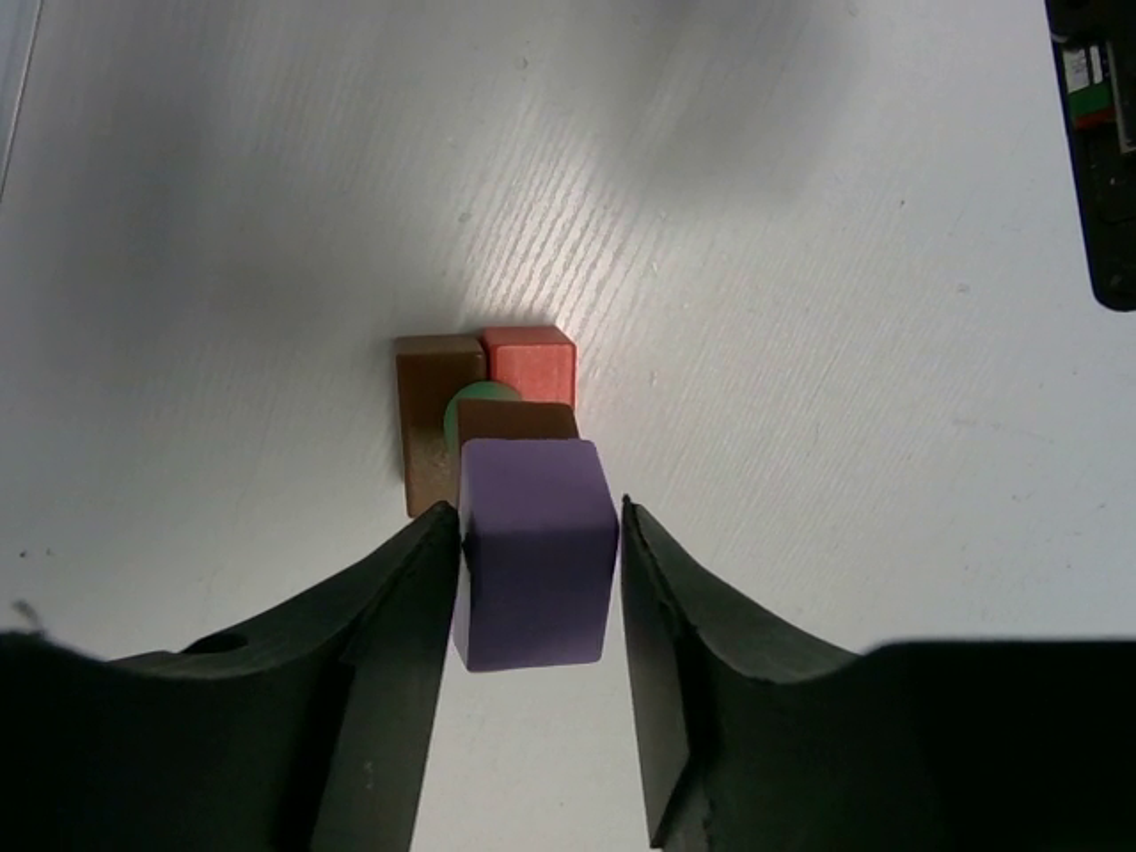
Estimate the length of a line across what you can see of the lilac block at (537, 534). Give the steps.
Actual span ≈ 4.7 cm
Opposite edges: (532, 665), (542, 440)
Apparent span = √((542 - 532)² + (665 - 440)²) = 225 px
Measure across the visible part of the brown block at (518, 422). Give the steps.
Actual span ≈ 2.9 cm
Opposite edges: (458, 422), (575, 422)
Apparent span = 575 - 458 = 117 px
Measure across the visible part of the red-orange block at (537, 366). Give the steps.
Actual span ≈ 3.0 cm
Opposite edges: (489, 366), (575, 366)
Apparent span = 575 - 489 = 86 px
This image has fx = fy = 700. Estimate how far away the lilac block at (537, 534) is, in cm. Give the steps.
Distance = focal length × actual span / apparent span = 700 × 4.7 / 225 = 14.6 cm
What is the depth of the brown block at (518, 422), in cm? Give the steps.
Distance = focal length × actual span / apparent span = 700 × 2.9 / 117 = 17.4 cm
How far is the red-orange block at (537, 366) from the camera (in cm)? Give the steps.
Distance = focal length × actual span / apparent span = 700 × 3.0 / 86 = 24.4 cm
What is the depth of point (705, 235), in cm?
26.7
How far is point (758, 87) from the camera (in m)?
0.252
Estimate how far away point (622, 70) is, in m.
0.240
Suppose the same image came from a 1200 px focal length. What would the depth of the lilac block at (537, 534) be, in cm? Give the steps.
Distance = focal length × actual span / apparent span = 1200 × 4.7 / 225 = 25.1 cm
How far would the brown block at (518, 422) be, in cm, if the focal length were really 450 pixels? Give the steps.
Distance = focal length × actual span / apparent span = 450 × 2.9 / 117 = 11.2 cm
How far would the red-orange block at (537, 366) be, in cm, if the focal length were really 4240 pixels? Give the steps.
Distance = focal length × actual span / apparent span = 4240 × 3.0 / 86 = 147.9 cm
